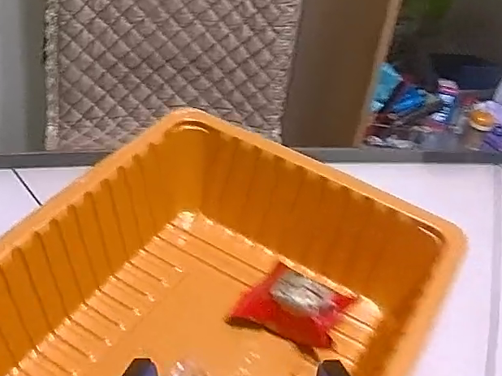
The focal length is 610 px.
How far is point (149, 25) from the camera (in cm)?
98.8
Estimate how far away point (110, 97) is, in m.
1.057
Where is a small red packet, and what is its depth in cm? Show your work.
Position in the image: (293, 306)
Endpoints: (249, 289), (332, 327)
Size in the image = sqrt((332 - 249)^2 + (327 - 289)^2) = 91 px
Physical size: about 5.5 cm
Distance from the camera = focal length * physical size / size in the image = 610 * 5.5 / 91 = 36.9 cm
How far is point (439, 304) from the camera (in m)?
0.311
